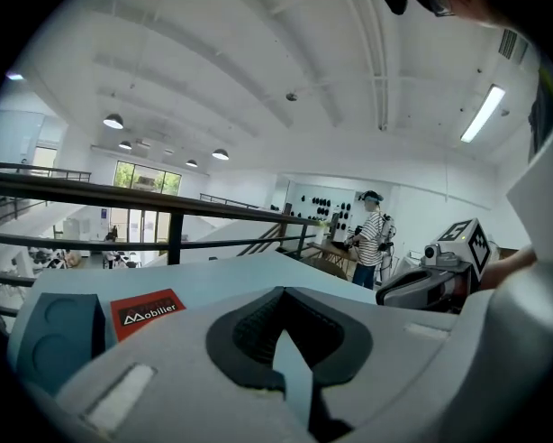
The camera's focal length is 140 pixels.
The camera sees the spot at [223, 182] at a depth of 5.85 m.
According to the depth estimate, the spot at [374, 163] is 2.48 m from the camera.
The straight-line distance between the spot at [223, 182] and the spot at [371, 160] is 5.63 m.
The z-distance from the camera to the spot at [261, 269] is 0.67 m.
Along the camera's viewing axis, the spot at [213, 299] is 0.36 m out.
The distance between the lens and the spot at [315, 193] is 5.37 m.
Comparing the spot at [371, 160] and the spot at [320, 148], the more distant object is the spot at [320, 148].
